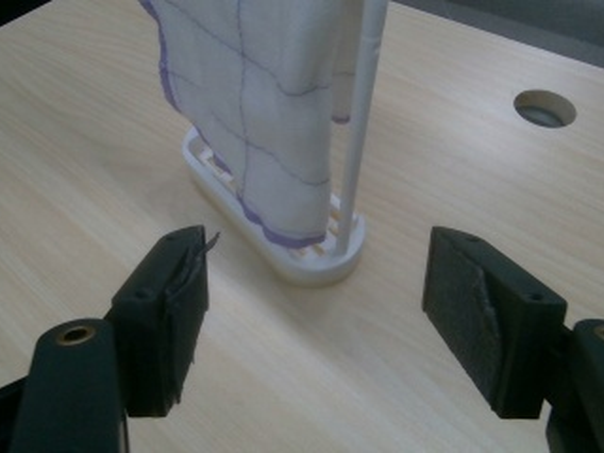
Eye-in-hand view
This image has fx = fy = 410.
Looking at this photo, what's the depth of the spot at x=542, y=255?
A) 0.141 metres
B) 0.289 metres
B)
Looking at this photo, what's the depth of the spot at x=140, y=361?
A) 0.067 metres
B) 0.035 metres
A)
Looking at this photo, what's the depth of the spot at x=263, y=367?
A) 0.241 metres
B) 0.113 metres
A)
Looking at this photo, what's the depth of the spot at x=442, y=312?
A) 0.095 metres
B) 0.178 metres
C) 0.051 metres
A)
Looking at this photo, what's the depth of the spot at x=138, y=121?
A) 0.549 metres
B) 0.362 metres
B)
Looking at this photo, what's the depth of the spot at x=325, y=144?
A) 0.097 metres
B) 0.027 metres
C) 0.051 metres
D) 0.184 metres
D)
